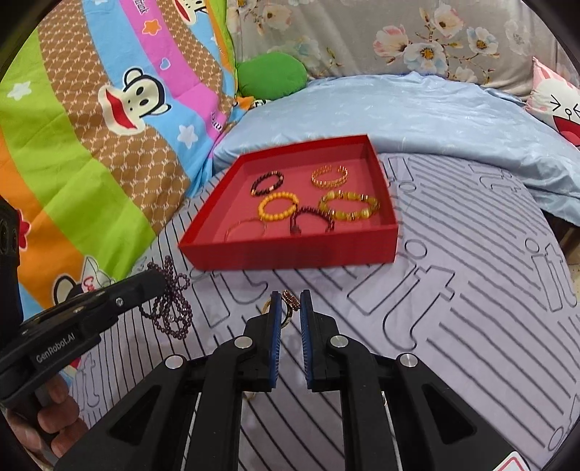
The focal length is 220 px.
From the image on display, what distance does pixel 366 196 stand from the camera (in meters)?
0.28

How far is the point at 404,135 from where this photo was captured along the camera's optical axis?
343mm

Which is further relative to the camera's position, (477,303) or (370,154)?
(370,154)

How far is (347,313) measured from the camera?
0.621 feet

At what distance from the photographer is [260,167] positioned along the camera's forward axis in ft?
1.36

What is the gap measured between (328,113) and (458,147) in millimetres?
335

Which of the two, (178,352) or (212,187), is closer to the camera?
(178,352)

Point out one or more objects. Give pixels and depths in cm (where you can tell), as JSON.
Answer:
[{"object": "red tray", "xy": [290, 250], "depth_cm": 21.5}, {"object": "gold ring", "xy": [288, 308]}, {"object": "striped bed sheet", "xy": [471, 290], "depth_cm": 16.0}]

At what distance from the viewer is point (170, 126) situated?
407 millimetres

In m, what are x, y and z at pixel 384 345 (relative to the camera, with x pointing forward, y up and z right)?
(0.160, -0.083, 0.076)

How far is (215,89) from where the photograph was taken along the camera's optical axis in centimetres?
53.7

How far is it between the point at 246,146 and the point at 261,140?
0.133ft

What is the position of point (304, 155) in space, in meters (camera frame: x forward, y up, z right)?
(0.384, 0.160, 0.024)

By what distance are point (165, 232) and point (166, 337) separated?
0.22 meters

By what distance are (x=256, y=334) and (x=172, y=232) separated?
1.148ft

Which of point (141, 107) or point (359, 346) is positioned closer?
point (359, 346)

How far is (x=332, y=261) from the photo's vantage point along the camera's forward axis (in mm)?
220

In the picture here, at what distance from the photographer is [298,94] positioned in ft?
2.69
